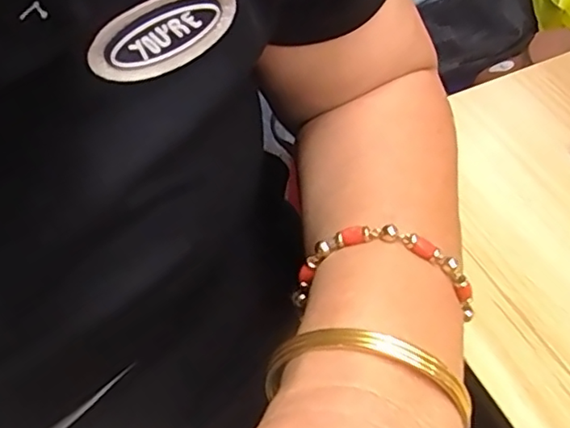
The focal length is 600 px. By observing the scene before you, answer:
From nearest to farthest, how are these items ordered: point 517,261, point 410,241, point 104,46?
point 104,46 → point 410,241 → point 517,261

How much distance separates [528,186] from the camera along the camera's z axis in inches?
14.04

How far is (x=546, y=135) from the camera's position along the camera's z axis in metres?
0.383

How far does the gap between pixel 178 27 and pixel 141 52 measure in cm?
1.2

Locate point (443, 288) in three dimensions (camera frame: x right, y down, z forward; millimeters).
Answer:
(55, 26, 202)

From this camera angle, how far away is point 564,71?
0.420 m

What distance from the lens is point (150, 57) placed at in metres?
0.168

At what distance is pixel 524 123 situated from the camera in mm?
393

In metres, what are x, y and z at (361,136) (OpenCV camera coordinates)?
(0.032, -0.032, 0.242)

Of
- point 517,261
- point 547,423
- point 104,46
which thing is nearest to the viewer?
point 104,46

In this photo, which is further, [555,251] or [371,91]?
[555,251]

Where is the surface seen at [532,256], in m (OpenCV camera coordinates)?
(0.140, 0.024, 0.326)

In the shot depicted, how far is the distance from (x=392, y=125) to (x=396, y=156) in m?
0.018

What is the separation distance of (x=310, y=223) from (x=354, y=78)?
6.5 cm

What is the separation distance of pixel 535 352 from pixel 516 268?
0.162 feet

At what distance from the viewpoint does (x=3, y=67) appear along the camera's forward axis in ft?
0.469

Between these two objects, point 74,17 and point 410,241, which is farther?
point 410,241

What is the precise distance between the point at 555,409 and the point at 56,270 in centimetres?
22.6

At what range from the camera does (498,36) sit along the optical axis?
0.598 metres

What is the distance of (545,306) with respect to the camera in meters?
0.307

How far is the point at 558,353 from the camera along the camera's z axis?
0.948 ft

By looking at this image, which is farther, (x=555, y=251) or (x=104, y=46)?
(x=555, y=251)
